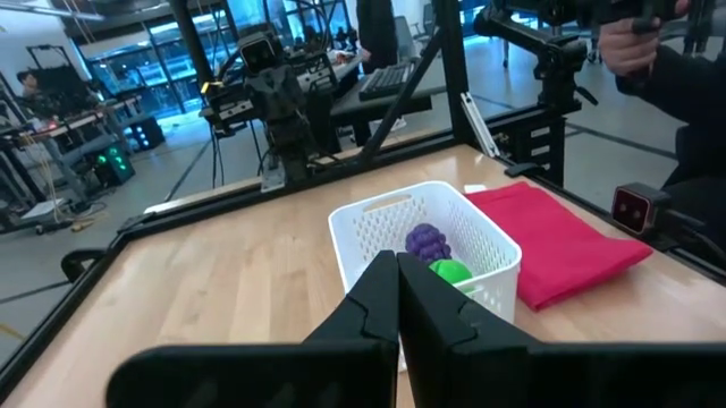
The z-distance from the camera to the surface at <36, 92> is 3.546 metres.
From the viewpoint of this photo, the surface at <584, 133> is 2.712 metres away.
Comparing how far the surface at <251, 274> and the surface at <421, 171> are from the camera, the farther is the surface at <421, 171>.
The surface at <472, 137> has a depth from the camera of 0.766 metres.
